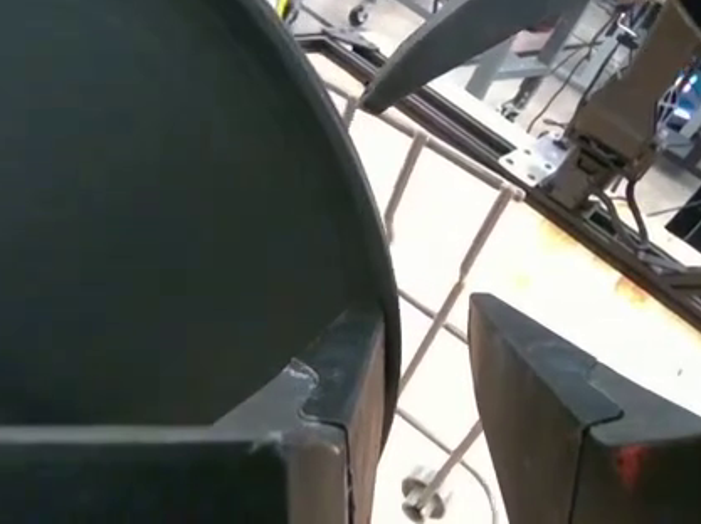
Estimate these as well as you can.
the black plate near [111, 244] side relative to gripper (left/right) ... Left.
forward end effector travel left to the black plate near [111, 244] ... 1 in.
